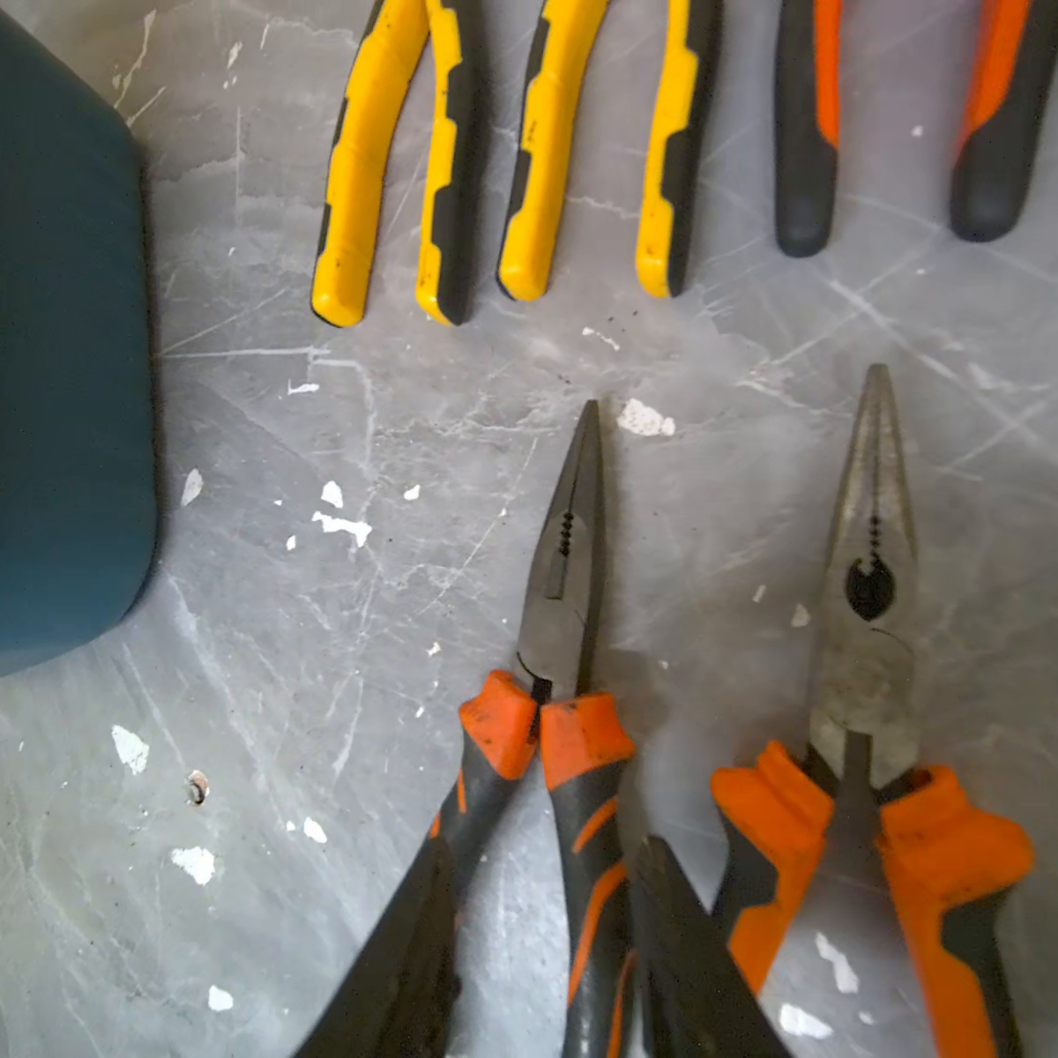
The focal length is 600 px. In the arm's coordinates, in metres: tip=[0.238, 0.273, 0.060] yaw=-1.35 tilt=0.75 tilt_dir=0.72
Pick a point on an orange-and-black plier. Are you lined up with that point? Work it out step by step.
Orange-and-black plier: pixel (533, 711)
Spot straight below the gripper: (601, 816)
Gap right in the picture ≈ -0.017 m
Gap up in the picture ≈ 0.019 m
Picture right, in the arm's axes = (cos(yaw), sin(yaw)) = (cos(-1.35), sin(-1.35)) = (0.219, -0.976)
Picture up, in the arm's axes = (-sin(yaw), cos(yaw)) = (0.976, 0.219)
Move = gap right × picture right + gap up × picture up = -0.017 × (0.219, -0.976) + 0.019 × (0.976, 0.219) = (0.015, 0.021) m
Goal = tip + move = (0.238, 0.273) + (0.015, 0.021) = (0.253, 0.294) m
Length of the move = √(0.015² + 0.021²) = 0.026 m
Lined up (within 0.02 m)? 0.026 ≥ 0.02, so no
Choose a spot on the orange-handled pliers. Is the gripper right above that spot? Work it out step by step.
Orange-handled pliers: pixel (957, 853)
Spot straight below the gripper: (601, 816)
Gap right in the picture ≈ 0.063 m
Gap up in the picture ≈ 0.001 m
Picture right, in the arm's axes = (cos(yaw), sin(yaw)) = (cos(-1.35), sin(-1.35)) = (0.219, -0.976)
Picture up, in the arm's axes = (-sin(yaw), cos(yaw)) = (0.976, 0.219)
Move = gap right × picture right + gap up × picture up = 0.063 × (0.219, -0.976) + 0.001 × (0.976, 0.219) = (0.015, -0.061) m
Goal = tip + move = (0.238, 0.273) + (0.015, -0.061) = (0.253, 0.212) m
Length of the move = √(0.015² + (-0.061)²) = 0.063 m
Lined up (within 0.02 m)? 0.063 ≥ 0.02, so no
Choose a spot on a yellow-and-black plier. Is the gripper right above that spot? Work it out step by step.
Yellow-and-black plier: pixel (445, 288)
Spot straight below the gripper: (601, 816)
Gap right in the picture ≈ -0.045 m
Gap up in the picture ≈ 0.126 m
Picture right, in the arm's axes = (cos(yaw), sin(yaw)) = (cos(-1.35), sin(-1.35)) = (0.219, -0.976)
Picture up, in the arm's axes = (-sin(yaw), cos(yaw)) = (0.976, 0.219)
Move = gap right × picture right + gap up × picture up = -0.045 × (0.219, -0.976) + 0.126 × (0.976, 0.219) = (0.113, 0.072) m
Goal = tip + move = (0.238, 0.273) + (0.113, 0.072) = (0.351, 0.345) m
Length of the move = √(0.113² + 0.072²) = 0.134 m
Lined up (within 0.02 m)? 0.134 ≥ 0.02, so no
